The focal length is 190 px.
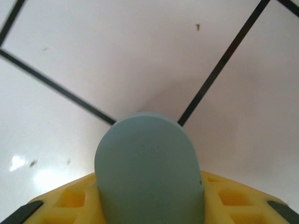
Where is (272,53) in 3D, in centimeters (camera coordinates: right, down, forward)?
(6.4, -3.1, 9.5)

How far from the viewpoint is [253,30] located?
0.09 m

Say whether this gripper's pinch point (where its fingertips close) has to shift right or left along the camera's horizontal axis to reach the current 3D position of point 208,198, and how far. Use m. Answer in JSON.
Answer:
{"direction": "right", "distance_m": 0.019}

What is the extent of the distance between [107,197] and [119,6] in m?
0.09

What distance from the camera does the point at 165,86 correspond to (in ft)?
0.32

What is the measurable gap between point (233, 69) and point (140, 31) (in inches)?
2.04

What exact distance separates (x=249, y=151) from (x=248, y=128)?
14 millimetres

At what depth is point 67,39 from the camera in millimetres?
92

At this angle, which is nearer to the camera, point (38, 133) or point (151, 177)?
point (151, 177)

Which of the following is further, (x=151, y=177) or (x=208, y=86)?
(x=208, y=86)

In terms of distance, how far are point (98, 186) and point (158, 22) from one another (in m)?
0.08

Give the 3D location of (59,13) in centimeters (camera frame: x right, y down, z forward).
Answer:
(-4.4, -4.9, 9.0)

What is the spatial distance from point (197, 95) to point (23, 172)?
0.345 feet

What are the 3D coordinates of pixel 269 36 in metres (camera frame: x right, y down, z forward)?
(0.062, -0.040, 0.094)

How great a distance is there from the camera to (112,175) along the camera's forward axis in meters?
0.07

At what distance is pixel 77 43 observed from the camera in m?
0.09

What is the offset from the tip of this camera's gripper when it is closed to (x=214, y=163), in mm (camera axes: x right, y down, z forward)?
(35, -6, 11)

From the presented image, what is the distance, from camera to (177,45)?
0.307 feet

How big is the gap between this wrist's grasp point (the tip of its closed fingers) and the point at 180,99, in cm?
4.5

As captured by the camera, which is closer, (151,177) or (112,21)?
(151,177)

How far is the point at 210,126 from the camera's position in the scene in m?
0.10

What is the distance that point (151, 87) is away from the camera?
3.80 inches

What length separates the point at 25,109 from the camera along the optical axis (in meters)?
0.10

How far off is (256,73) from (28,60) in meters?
0.12
